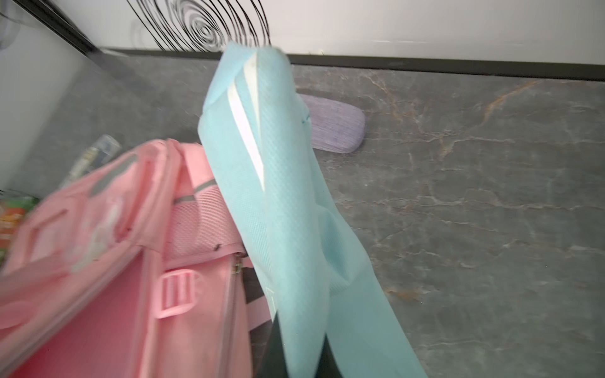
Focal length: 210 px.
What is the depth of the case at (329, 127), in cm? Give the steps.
Physical span ≈ 6.5 cm
Edges: (325, 151), (335, 100)
Span in pixels = √((335 - 325)² + (151 - 100)²) = 52 px
Depth = focal length · physical span / span in pixels = 210 · 6.5 / 52 = 26.2 cm
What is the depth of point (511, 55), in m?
0.275
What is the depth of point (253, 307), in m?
0.257
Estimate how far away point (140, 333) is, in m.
0.187
